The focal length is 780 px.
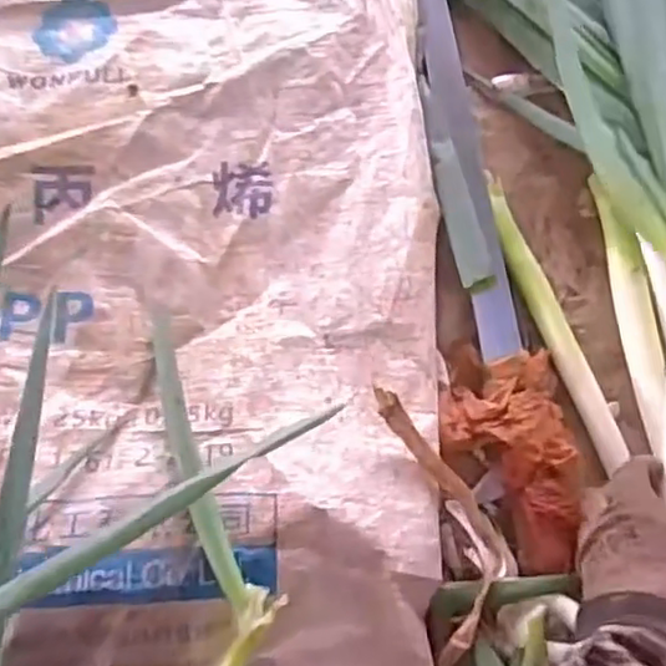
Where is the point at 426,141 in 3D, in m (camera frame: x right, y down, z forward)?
(0.070, -0.143, 0.579)

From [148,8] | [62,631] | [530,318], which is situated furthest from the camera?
[148,8]

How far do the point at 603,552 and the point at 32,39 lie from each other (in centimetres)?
55.6

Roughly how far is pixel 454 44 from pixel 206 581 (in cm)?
43.6

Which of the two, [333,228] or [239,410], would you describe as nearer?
[239,410]

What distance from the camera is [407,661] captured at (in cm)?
48.6

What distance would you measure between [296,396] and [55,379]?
0.544ft

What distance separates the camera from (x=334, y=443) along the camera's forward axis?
20.35 inches

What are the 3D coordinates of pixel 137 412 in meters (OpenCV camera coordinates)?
(-0.132, 0.054, 0.530)

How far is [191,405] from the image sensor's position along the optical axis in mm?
524

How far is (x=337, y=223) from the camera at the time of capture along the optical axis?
57.7 centimetres

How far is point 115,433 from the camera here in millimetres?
519

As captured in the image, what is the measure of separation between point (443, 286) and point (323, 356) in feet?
0.34

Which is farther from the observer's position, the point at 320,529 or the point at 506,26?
the point at 506,26

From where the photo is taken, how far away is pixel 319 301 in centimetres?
55.9

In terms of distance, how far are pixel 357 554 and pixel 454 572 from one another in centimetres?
7.9

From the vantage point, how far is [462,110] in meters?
0.59

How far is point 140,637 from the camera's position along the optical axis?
0.48 meters

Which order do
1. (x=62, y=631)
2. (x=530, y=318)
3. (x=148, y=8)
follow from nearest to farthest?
(x=62, y=631) < (x=530, y=318) < (x=148, y=8)

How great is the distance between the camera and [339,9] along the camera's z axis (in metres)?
0.61

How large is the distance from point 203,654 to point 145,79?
41.2 cm

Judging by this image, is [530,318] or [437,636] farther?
[530,318]

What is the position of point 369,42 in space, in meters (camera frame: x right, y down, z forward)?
(0.028, -0.227, 0.607)
